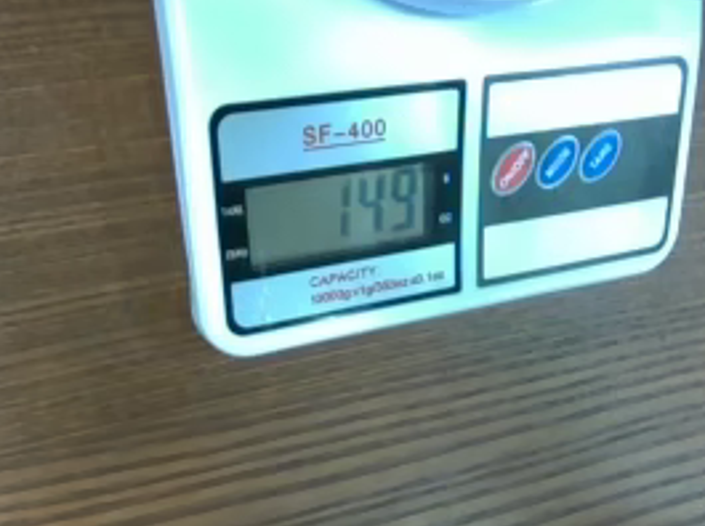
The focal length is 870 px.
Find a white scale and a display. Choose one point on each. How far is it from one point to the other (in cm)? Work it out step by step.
White scale: pixel (432, 110), depth ≈ 21.3 cm
Display: pixel (357, 211), depth ≈ 21.6 cm
Gap in the image plane ≈ 3.1 cm
Depth gap = 21.6 - 21.3 = 0.3 cm
Distance = √(gap in the image plane² + depth gap²) = √(3.1² + 0.3²) = 3.1 cm
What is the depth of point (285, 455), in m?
0.24
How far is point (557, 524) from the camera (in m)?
0.29
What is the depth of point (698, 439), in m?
0.31
